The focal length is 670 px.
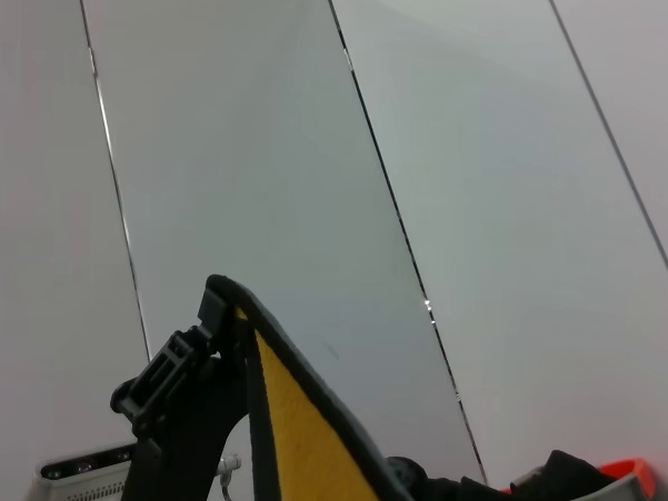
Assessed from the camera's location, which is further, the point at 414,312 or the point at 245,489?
the point at 414,312

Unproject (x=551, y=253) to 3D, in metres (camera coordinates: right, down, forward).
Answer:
(0.250, 0.004, 0.772)

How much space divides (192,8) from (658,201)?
718 millimetres

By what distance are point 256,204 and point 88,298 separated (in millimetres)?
256

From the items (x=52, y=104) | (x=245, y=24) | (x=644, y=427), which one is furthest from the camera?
(x=245, y=24)

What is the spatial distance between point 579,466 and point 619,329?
0.172m

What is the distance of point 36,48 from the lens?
2.979 feet

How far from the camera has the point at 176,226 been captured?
2.940ft

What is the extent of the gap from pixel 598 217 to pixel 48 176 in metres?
0.656

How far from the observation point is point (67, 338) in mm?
796

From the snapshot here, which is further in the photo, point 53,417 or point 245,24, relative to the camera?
point 245,24

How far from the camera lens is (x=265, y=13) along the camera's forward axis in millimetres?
1071

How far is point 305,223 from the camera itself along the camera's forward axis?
0.967 meters

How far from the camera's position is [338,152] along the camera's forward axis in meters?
1.031

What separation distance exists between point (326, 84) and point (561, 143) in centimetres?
44.6

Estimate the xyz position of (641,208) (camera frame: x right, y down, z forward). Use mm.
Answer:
(304, -42, 664)

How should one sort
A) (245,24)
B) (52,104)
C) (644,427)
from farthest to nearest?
(245,24), (52,104), (644,427)

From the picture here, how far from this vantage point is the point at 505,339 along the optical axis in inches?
33.93

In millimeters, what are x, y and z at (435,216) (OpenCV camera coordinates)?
(144, -49, 953)

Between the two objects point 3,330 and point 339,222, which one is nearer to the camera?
point 3,330

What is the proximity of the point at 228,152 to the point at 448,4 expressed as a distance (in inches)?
14.09

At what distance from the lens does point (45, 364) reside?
776 mm

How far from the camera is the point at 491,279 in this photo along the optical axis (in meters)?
0.868
